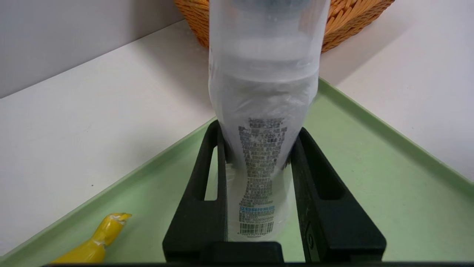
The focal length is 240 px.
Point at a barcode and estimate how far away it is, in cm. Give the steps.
Position in the image: (260, 229)
Edge pixels: (240, 229), (272, 228)
Apparent span = sqrt((272 - 240)^2 + (229 - 228)^2) = 32 px
Physical span: about 2.1 cm
Depth = focal length * physical span / apparent span = 240 * 2.1 / 32 = 15.8 cm
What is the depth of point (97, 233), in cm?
14.7
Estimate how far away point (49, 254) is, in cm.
16.0
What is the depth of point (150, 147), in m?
0.210
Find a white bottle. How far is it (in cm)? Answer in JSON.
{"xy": [267, 32], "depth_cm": 9.7}
